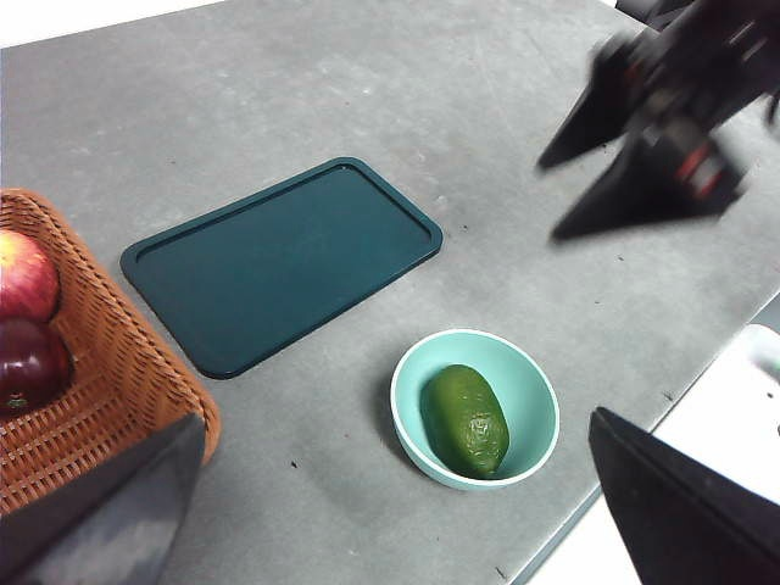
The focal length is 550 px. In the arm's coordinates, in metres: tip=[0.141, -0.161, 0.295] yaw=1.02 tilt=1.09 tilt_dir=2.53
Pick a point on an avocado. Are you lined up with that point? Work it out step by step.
Avocado: at (463, 421)
Where the gripper would land, going straight down: below the picture
Error right in the picture ≈ 0.071 m
Error up in the picture ≈ 0.133 m
Picture right, in the arm's axes = (cos(yaw), sin(yaw)) = (cos(1.02), sin(1.02)) = (0.523, 0.852)
Picture up, in the arm's axes = (-sin(yaw), cos(yaw)) = (-0.852, 0.523)
Move = error right · picture right + error up · picture up = 0.071 · (0.523, 0.852) + 0.133 · (-0.852, 0.523) = (-0.076, 0.130) m
Target = tip + move = (0.141, -0.161) + (-0.076, 0.130) = (0.065, -0.031) m
Length of the move = √((-0.076)² + 0.130²) = 0.151 m
Lined up (within 0.02 m)? 0.151 ≥ 0.02, so no
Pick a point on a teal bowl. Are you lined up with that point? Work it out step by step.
Teal bowl: at (533, 388)
Where the gripper would land, going straight down: below the picture
Error right in the picture ≈ 0.127 m
Error up in the picture ≈ 0.165 m
Picture right, in the arm's axes = (cos(yaw), sin(yaw)) = (cos(1.02), sin(1.02)) = (0.523, 0.852)
Picture up, in the arm's axes = (-sin(yaw), cos(yaw)) = (-0.852, 0.523)
Move = error right · picture right + error up · picture up = 0.127 · (0.523, 0.852) + 0.165 · (-0.852, 0.523) = (-0.074, 0.194) m
Target = tip + move = (0.141, -0.161) + (-0.074, 0.194) = (0.067, 0.033) m
Length of the move = √((-0.074)² + 0.194²) = 0.208 m
Lined up (within 0.02 m)? 0.208 ≥ 0.02, so no
